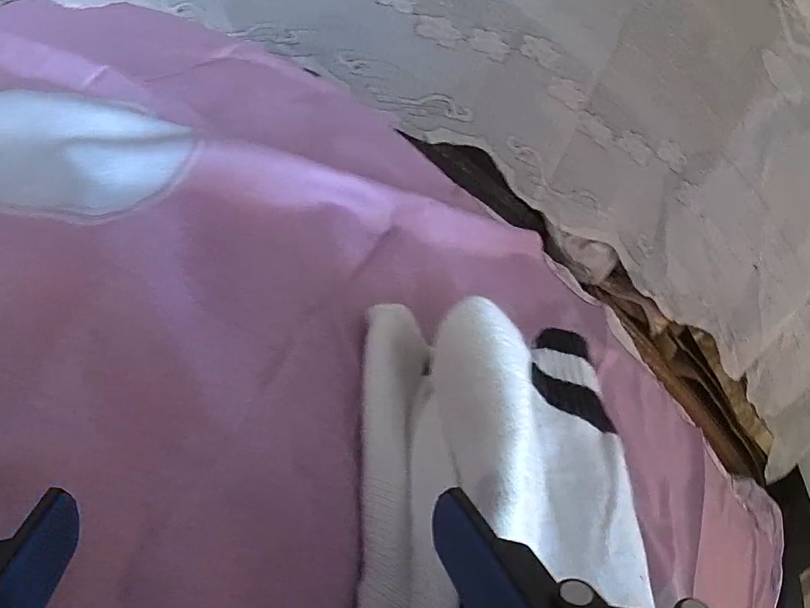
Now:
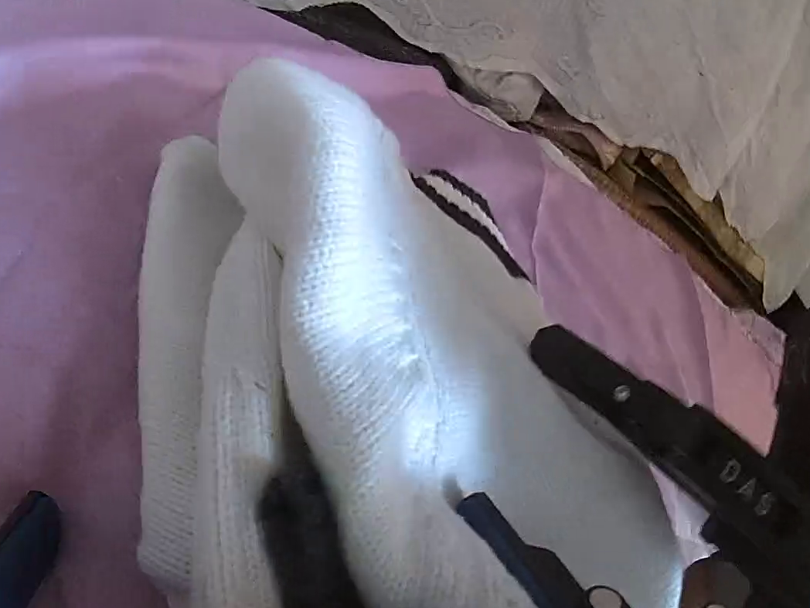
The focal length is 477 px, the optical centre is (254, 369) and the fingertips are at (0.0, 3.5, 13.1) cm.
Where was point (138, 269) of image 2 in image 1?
[359, 412]
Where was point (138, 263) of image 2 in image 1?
[358, 406]
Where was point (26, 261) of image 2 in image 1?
[272, 368]
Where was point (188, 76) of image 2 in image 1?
[368, 215]
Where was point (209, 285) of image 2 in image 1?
[408, 439]
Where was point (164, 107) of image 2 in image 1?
[353, 245]
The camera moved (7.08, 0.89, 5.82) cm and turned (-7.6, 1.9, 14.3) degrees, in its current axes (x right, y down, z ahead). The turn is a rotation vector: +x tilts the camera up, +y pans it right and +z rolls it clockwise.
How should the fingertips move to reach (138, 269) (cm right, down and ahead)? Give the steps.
Match in image 1: (359, 412)
Lens distortion: small
Without the rotation = (359, 412) rotated by (7.6, -1.9, -14.3) degrees = (342, 324)
Shift in x = 342 - 138 = 204 px
Pixels from centre = 342 - 254 = 88 px
Depth = (focal length * move right - pixels from centre * move ahead) / shift = (477 * 7.08 - 88 * 5.82) / 204 = (3377.16 - 512.16) / 204 = 2865 / 204 = 14.0 cm
Right of the camera ≈ -3.6 cm
Down from the camera ≈ -3.1 cm
Offset = (right, down, depth) - fingertips = (-3.6, -3.1, 14.0) - (0.0, 3.5, 13.1) = (-3.6, -6.6, 0.9) cm
Between the fingers? no
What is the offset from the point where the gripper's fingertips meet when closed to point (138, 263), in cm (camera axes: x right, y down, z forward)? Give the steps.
Match in image 1: (358, 406)
Lens distortion: small
Without the rotation = (358, 406) rotated by (7.6, -1.9, -14.3) degrees = (340, 318)
Shift in x = 340 - 138 = 202 px
Pixels from centre = 340 - 254 = 86 px
Depth = (focal length * move right - pixels from centre * move ahead) / shift = (477 * 7.08 - 86 * 5.82) / 202 = (3377.16 - 500.52) / 202 = 2876.64 / 202 = 14.2 cm
Right of the camera ≈ -3.6 cm
Down from the camera ≈ -3.3 cm
Offset = (right, down, depth) - fingertips = (-3.6, -3.3, 14.2) - (0.0, 3.5, 13.1) = (-3.6, -6.8, 1.1) cm
Between the fingers? no
